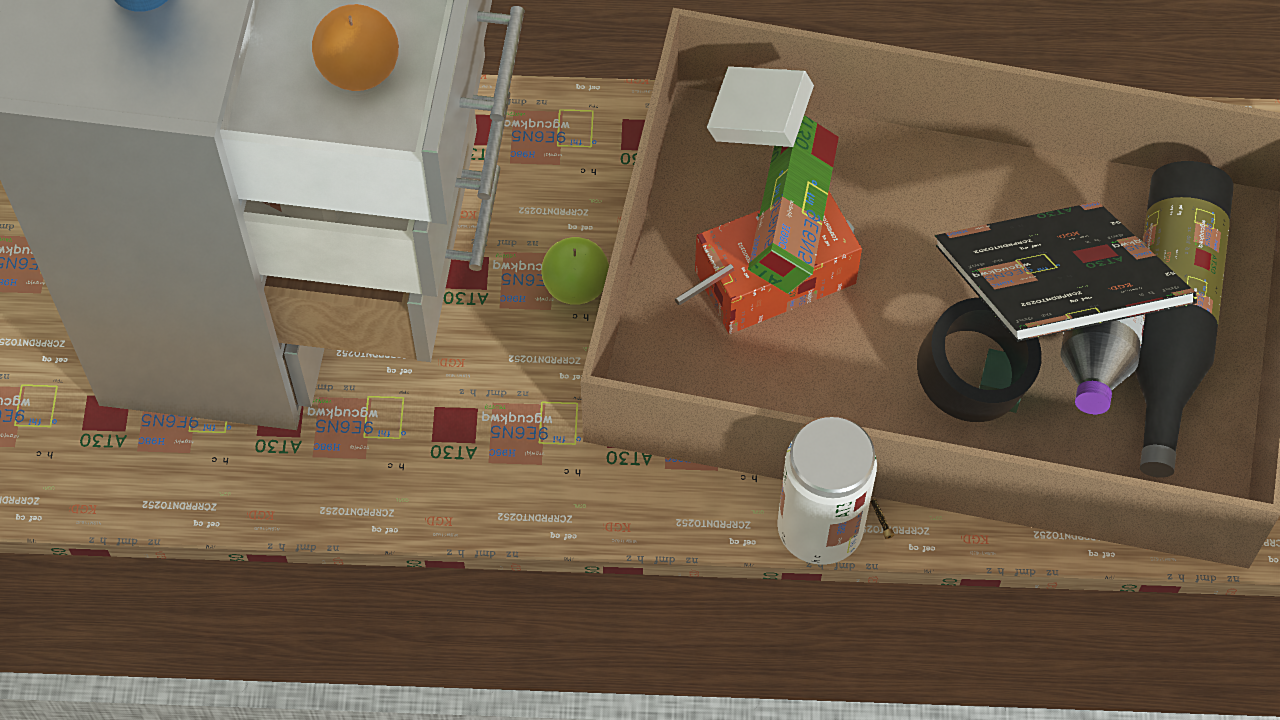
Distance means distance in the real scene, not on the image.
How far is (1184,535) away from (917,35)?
1536mm

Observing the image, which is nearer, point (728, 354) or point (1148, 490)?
point (1148, 490)

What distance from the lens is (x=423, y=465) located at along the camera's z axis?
86.21 inches

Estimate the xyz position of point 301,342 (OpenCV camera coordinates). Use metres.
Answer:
(-0.291, -0.015, 2.092)

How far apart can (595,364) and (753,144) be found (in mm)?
342

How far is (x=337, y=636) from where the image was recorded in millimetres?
3090

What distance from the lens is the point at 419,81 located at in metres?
1.934

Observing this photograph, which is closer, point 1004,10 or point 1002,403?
point 1002,403

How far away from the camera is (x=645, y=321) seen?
7.397ft

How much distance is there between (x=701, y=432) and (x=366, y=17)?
0.488 meters

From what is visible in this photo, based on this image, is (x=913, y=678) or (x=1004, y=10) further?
(x=1004, y=10)

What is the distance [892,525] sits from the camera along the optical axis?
216.4 cm

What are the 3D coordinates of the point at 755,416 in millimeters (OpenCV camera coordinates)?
(99, 48, 2084)

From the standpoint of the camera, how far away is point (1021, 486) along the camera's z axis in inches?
82.51

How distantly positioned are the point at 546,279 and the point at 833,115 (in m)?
0.341

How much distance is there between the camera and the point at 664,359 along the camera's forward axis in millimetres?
2236

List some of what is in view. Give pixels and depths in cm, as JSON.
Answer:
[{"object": "box", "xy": [794, 208], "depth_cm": 218.1}]

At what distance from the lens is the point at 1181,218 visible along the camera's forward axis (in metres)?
2.220
